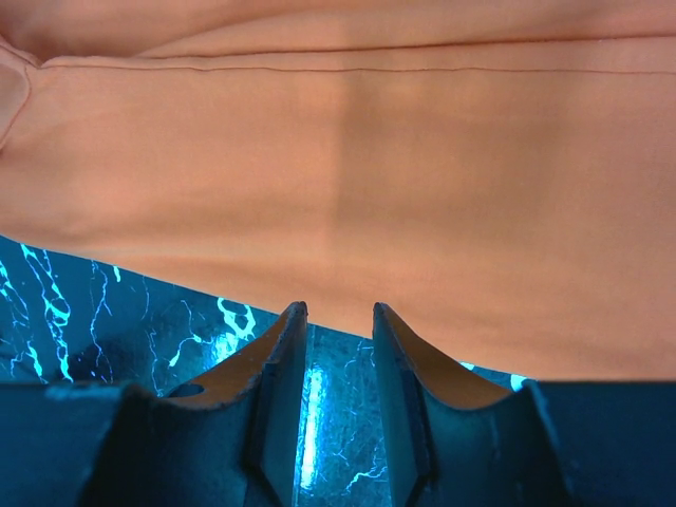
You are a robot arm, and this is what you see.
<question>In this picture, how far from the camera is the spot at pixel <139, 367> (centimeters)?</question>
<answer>29.9 cm or so.</answer>
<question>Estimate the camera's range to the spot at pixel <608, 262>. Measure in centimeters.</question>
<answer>That's 16.9 cm.</answer>
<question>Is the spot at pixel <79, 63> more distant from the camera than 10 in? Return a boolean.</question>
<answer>False</answer>
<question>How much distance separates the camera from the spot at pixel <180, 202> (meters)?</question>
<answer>It's about 0.229 m away.</answer>
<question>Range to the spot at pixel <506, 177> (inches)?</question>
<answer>Roughly 6.7 in from the viewpoint.</answer>
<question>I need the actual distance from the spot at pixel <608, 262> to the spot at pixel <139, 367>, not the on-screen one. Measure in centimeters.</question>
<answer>It comes to 29.9 cm.</answer>
